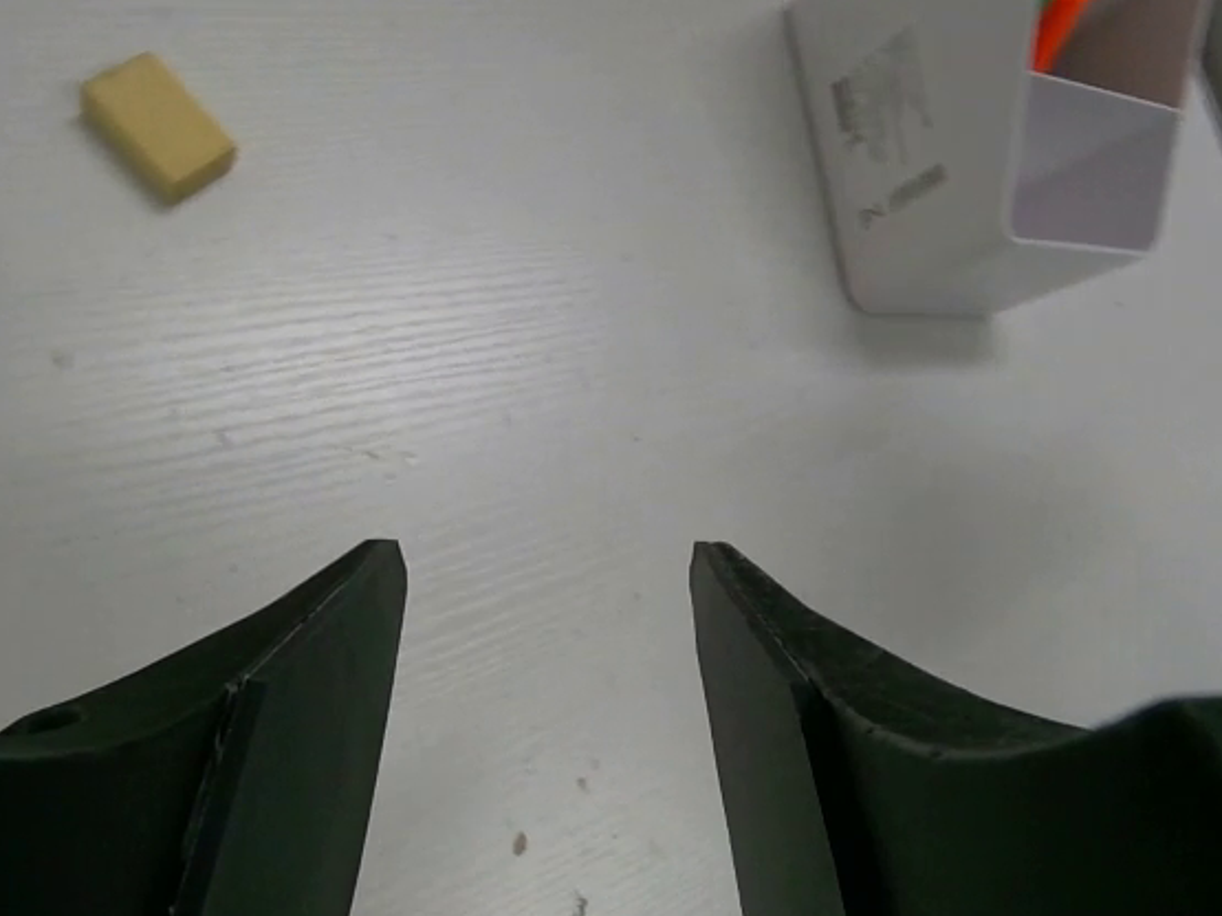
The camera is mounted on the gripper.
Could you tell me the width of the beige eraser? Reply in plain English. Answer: Around 2.4 centimetres, I'd say.
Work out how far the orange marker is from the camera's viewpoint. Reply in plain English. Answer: The camera is 28.5 centimetres from the orange marker.
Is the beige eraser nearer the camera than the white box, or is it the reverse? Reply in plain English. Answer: The beige eraser sits closer.
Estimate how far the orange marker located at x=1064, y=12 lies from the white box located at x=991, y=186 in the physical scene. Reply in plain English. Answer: About 6.6 centimetres apart.
